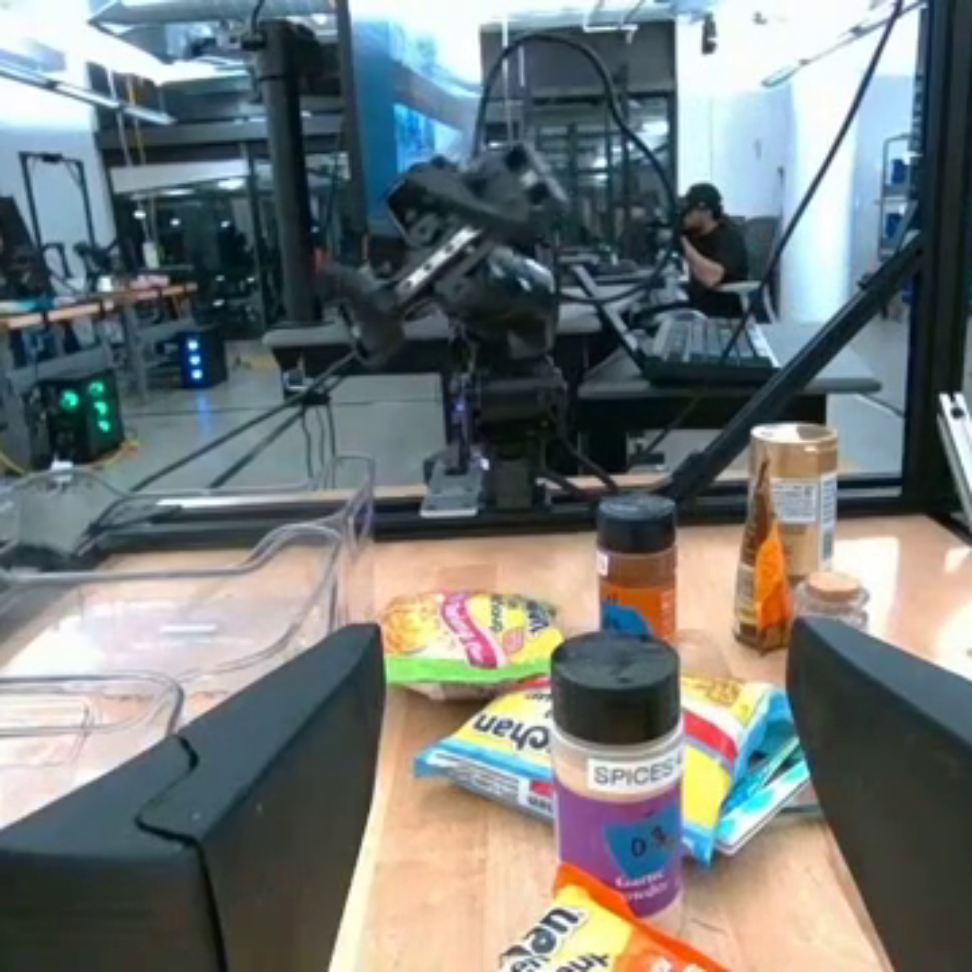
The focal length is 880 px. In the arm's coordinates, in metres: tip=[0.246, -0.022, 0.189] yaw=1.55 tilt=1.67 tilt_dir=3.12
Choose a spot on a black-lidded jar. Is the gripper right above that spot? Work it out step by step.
Black-lidded jar: at (614, 765)
Going straight down, the gripper lands: below the picture
Error right in the picture: about 0.021 m
Error up in the picture: about 0.159 m
Picture right, in the arm's axes = (cos(yaw), sin(yaw)) = (cos(1.55), sin(1.55)) = (0.021, 1.000)
Picture up, in the arm's axes = (-sin(yaw), cos(yaw)) = (-1.000, 0.021)
Move = error right * picture right + error up * picture up = 0.021 * (0.021, 1.000) + 0.159 * (-1.000, 0.021) = (-0.159, 0.024) m
New position = tip + move = (0.246, -0.022) + (-0.159, 0.024) = (0.087, 0.002) m
Distance to move = sqrt((-0.159)^2 + 0.024^2) = 0.161 m
Lined up (within 0.02 m)? 0.161 >= 0.02, so no
